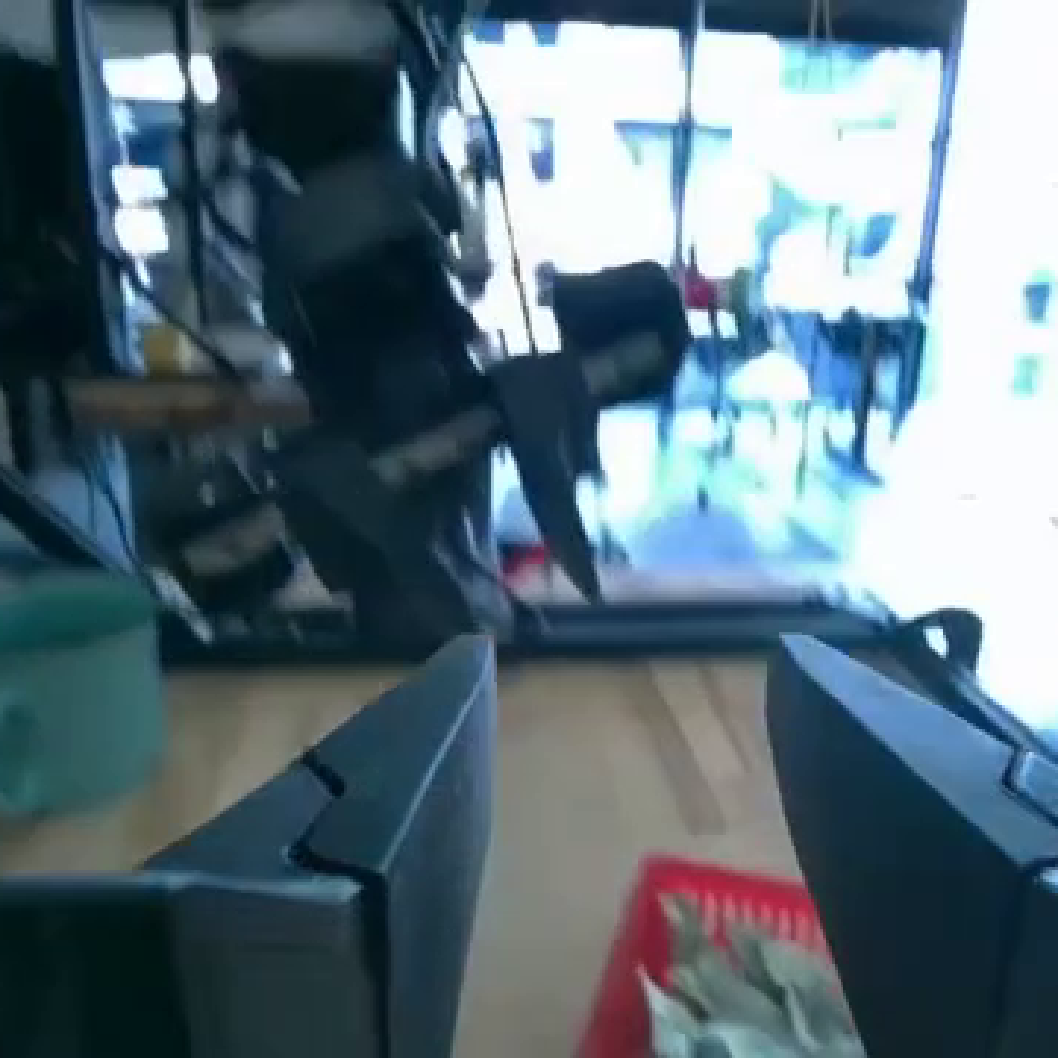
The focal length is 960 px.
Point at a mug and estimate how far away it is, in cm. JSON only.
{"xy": [48, 645], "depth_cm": 47.0}
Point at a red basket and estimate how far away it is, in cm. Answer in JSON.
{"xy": [739, 897], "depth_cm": 36.8}
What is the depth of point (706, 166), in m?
3.922
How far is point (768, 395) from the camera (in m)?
4.182
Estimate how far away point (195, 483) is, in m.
0.290
